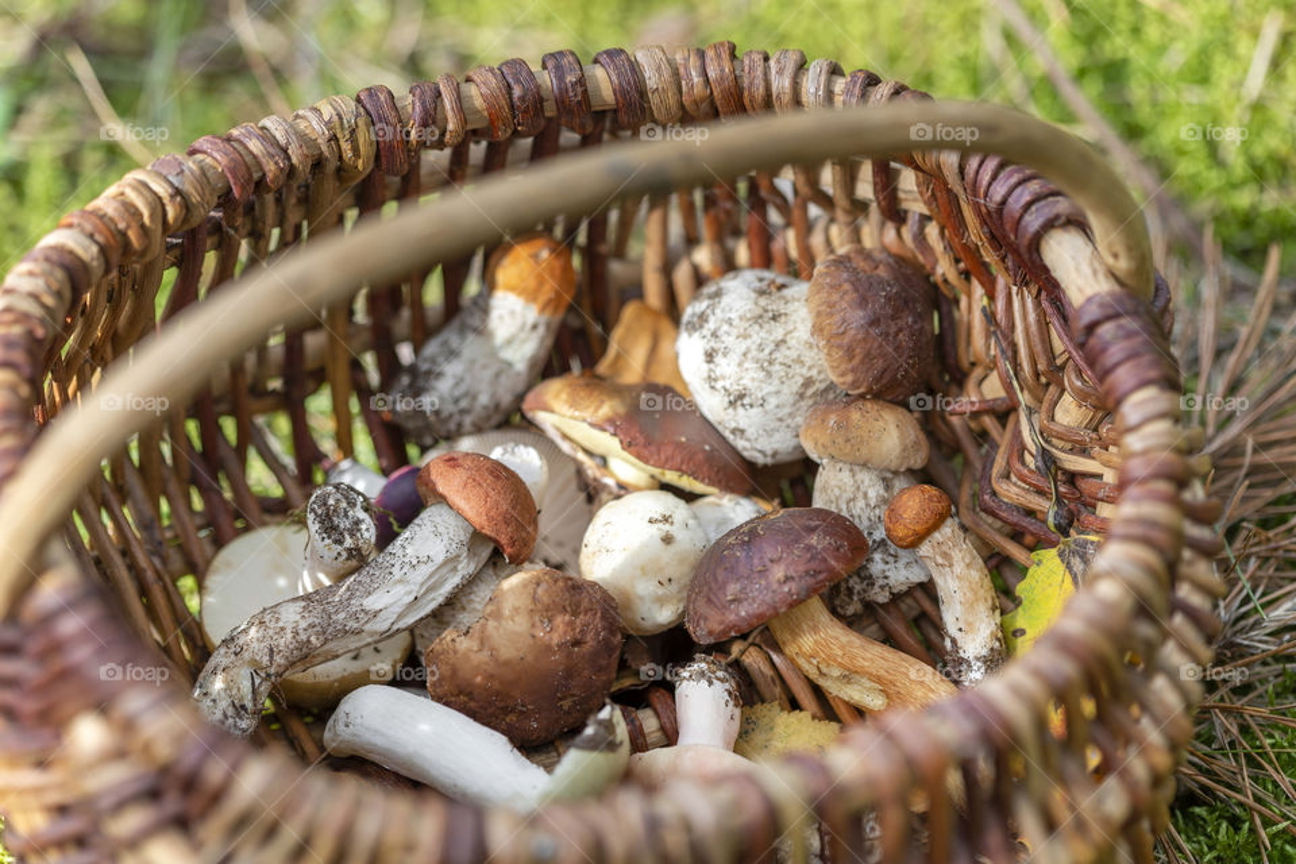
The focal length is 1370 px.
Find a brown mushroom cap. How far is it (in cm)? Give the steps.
Pixel: (641, 431)
Edges: (533, 388), (749, 474)
Span in the image = sqrt((749 - 533)**2 + (474 - 388)**2) = 232 px
Real span ~ 7.9 cm
Depth = focal length * real span / span in the image = 1370 * 7.9 / 232 = 46.7 cm
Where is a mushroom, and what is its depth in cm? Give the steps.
Pixel: (374, 589)
Edges: (201, 708), (523, 483)
Span in the image = sqrt((523 - 201)**2 + (708 - 483)**2) = 393 px
Real span ~ 12.1 cm
Depth = focal length * real span / span in the image = 1370 * 12.1 / 393 = 42.2 cm
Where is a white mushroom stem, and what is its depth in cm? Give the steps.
Pixel: (473, 751)
Edges: (327, 726), (621, 772)
Span in the image = sqrt((621 - 327)**2 + (772 - 726)**2) = 298 px
Real span ~ 8.4 cm
Depth = focal length * real span / span in the image = 1370 * 8.4 / 298 = 38.6 cm
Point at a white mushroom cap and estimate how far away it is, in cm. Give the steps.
Pixel: (269, 585)
Edges: (220, 550), (371, 682)
Span in the image = sqrt((371 - 220)**2 + (682 - 550)**2) = 201 px
Real span ~ 6.7 cm
Depth = focal length * real span / span in the image = 1370 * 6.7 / 201 = 45.7 cm
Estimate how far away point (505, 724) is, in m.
0.400
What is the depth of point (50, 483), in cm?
29.7
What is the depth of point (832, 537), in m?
0.404
